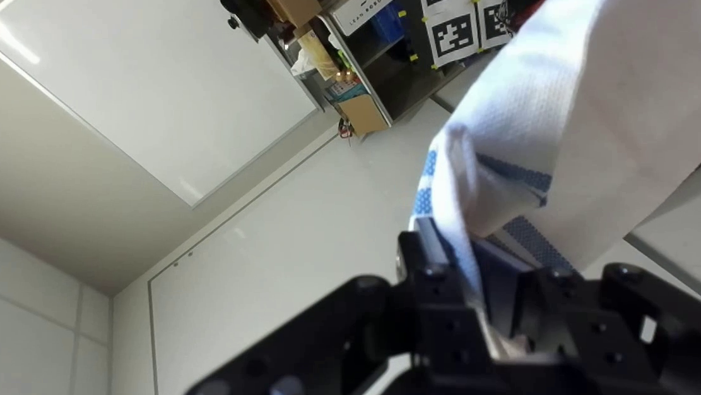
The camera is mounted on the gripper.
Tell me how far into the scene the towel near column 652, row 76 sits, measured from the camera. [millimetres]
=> 179 mm
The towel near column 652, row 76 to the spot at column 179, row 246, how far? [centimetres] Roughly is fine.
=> 281 cm
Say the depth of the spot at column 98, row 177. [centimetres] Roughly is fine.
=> 235 cm
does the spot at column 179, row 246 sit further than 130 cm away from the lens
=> yes
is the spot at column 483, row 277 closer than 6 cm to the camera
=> no
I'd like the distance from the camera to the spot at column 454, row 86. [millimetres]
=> 2288 mm
